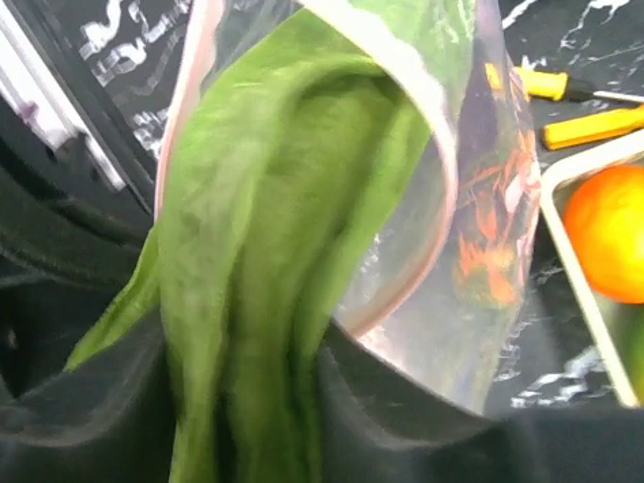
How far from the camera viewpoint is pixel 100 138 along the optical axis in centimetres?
51.6

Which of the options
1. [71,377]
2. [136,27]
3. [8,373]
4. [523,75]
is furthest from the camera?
[136,27]

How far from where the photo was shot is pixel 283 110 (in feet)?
0.355

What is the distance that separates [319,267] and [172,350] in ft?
0.102

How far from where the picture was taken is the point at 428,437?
0.041m

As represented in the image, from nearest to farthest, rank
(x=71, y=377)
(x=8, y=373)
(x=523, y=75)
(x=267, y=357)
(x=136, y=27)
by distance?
(x=71, y=377) → (x=267, y=357) → (x=8, y=373) → (x=523, y=75) → (x=136, y=27)

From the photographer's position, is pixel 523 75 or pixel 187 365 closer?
pixel 187 365

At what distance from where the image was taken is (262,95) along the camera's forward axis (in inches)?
4.26

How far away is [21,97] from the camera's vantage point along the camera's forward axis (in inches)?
21.09

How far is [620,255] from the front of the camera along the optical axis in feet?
1.172

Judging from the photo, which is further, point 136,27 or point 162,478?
point 136,27

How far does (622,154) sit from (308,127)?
0.976ft

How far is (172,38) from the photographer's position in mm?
500

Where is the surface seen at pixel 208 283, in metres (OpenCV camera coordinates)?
(-0.020, 0.007, 0.103)

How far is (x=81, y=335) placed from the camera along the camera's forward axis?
0.149 metres

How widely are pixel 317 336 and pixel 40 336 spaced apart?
3.12 inches

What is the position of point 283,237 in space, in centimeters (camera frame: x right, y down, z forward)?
(-0.7, -0.1, 10.8)

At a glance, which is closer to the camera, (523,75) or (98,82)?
(523,75)

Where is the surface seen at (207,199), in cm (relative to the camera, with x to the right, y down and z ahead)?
(-2.1, -0.8, 10.4)

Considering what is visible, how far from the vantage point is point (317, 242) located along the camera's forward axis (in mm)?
112

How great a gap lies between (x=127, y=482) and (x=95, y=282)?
0.229ft

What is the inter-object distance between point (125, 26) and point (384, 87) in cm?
46.5

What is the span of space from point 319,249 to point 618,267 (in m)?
0.299
